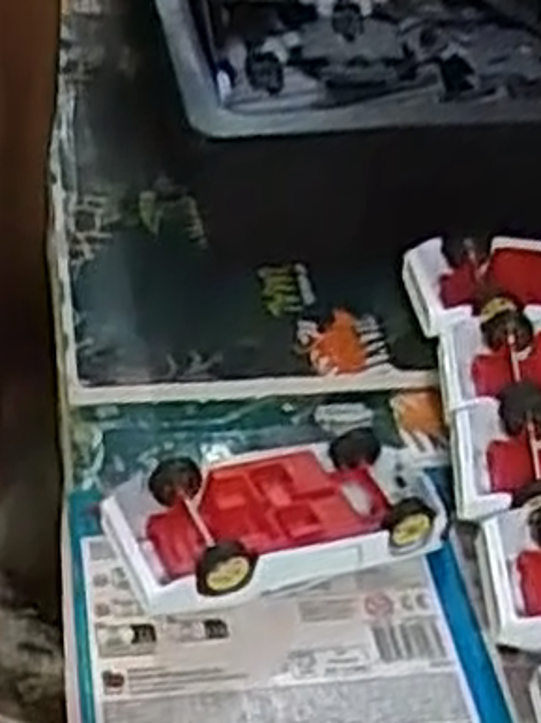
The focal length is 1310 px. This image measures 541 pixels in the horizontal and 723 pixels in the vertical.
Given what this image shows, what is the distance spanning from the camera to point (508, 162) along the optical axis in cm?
62.5

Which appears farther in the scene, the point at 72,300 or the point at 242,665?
the point at 72,300

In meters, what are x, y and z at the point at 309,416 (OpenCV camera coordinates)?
(0.017, 0.024, 0.572)

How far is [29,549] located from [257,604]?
54.7 cm

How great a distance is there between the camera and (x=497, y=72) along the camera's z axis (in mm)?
667

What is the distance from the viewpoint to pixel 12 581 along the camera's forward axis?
1010 millimetres

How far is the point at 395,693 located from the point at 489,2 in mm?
437

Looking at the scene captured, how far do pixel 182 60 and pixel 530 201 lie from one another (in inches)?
7.13

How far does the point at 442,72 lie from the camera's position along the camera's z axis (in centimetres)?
66.8

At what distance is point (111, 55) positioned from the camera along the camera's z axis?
31.28 inches

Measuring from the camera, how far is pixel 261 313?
0.627 metres

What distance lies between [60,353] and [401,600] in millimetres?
195

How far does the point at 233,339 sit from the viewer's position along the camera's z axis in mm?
606

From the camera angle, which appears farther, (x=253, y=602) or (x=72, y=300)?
(x=72, y=300)

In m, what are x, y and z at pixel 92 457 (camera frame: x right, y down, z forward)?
(-0.074, 0.040, 0.543)

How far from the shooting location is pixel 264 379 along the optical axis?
58.8 centimetres

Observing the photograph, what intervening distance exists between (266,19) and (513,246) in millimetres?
193

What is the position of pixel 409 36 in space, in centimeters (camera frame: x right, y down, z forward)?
(7.1, -16.8, 69.5)

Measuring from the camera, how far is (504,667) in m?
0.484

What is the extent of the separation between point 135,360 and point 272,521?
0.134 meters

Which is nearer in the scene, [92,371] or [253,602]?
[253,602]
